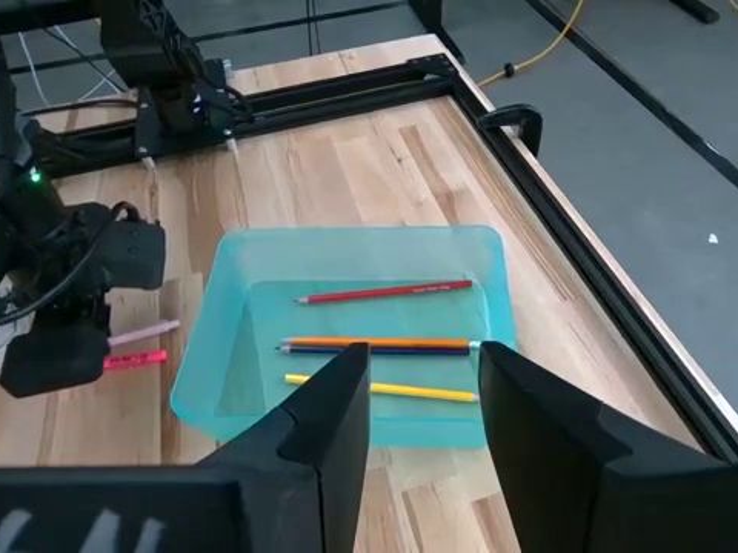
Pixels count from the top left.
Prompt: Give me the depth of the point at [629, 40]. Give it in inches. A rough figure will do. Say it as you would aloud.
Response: Ninety-seven inches

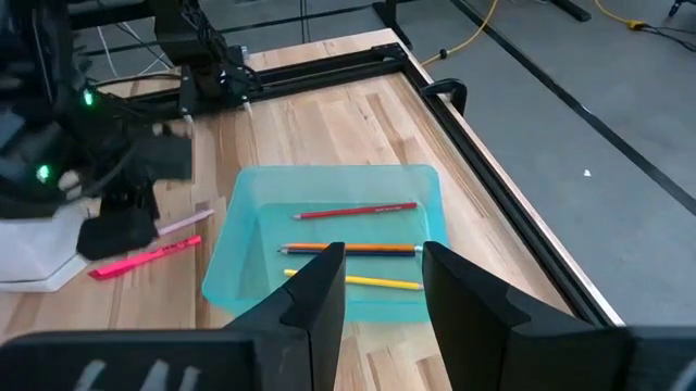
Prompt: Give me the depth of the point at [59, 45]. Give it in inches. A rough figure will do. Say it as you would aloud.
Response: Ten inches

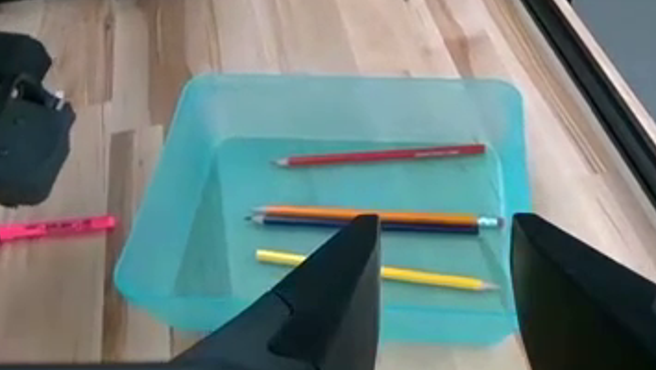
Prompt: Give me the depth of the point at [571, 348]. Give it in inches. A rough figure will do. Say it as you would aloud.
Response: Three inches

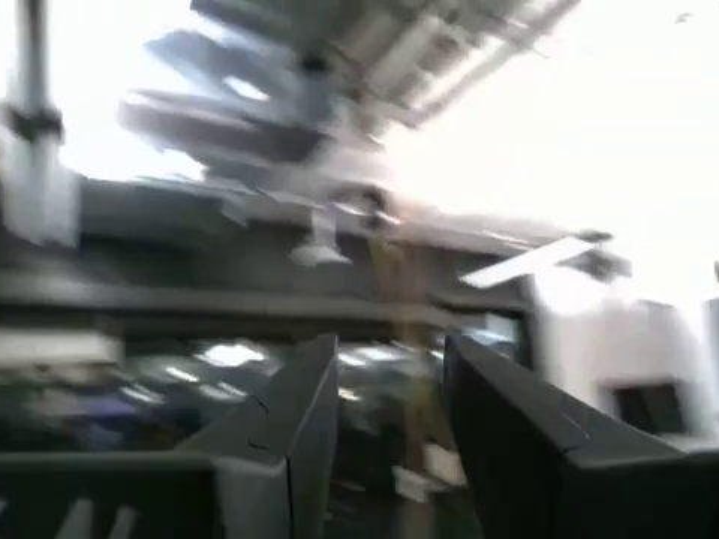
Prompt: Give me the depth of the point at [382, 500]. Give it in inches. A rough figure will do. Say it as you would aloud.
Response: One hundred seven inches

